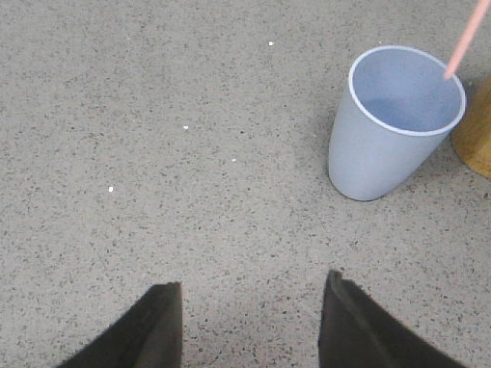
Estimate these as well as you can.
(1) check: width of the cup at (399,108) < 20 cm? Return a boolean.
Solution: True
(2) What's the camera's distance to the cup at (399,108) in centimetres? Just the number.
Solution: 36.7
(3) how long the cup at (399,108) in real life
(in centimetres) Just the number.
Solution: 11.3
